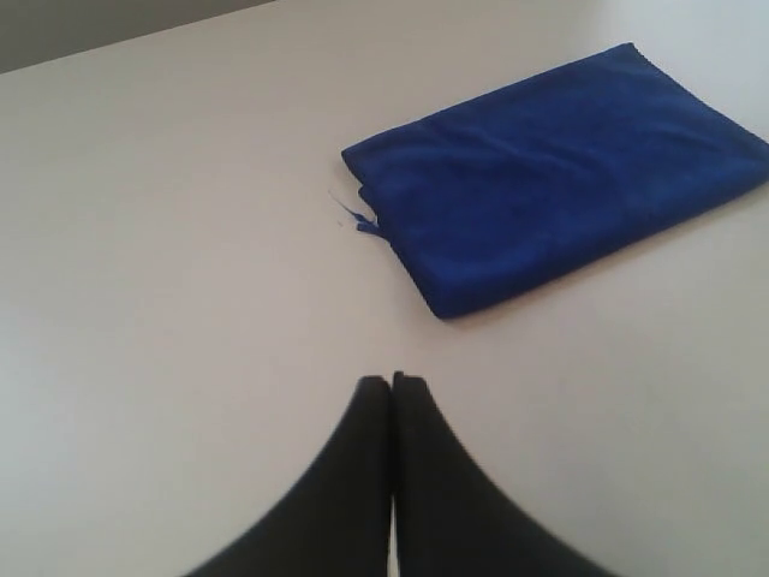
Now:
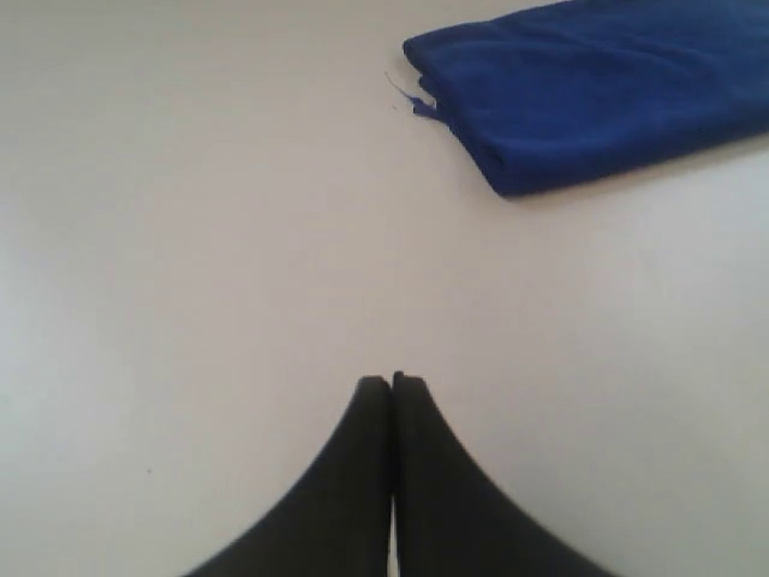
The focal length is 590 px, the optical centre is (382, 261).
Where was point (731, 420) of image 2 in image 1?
[622, 529]
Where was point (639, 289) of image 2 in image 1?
[552, 407]
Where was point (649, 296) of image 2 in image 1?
[560, 414]
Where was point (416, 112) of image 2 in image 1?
[360, 229]
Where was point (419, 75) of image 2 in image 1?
[360, 185]
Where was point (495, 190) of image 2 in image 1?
[432, 311]
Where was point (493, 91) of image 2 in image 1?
[425, 207]
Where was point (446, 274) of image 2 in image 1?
hidden
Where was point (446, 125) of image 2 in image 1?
[387, 242]
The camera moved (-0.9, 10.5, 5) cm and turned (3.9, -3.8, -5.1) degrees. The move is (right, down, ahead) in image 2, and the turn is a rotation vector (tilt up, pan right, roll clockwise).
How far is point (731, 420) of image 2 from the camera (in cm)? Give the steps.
Match in image 1: (622, 529)
Lens distortion: small
Corrected for the turn = (622, 529) rotated by (-3.9, 3.8, 5.1) degrees = (650, 612)
Parallax in y = 612 - 420 = 192 px
Pixels from centre = 612 - 261 = 351 px
Depth = (focal length * move down - pixels from centre * move ahead) / parallax = (590 * 10.5 - 351 * 5) / 192 = (6195 - 1755) / 192 = 4440 / 192 = 23.1 cm
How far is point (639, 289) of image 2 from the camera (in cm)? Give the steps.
Match in image 1: (552, 407)
Lens distortion: small
Corrected for the turn = (552, 407) rotated by (-3.9, 3.8, 5.1) degrees = (583, 471)
Parallax in y = 471 - 289 = 182 px
Pixels from centre = 471 - 261 = 210 px
Depth = (focal length * move down - pixels from centre * move ahead) / parallax = (590 * 10.5 - 210 * 5) / 182 = (6195 - 1050) / 182 = 5145 / 182 = 28.3 cm
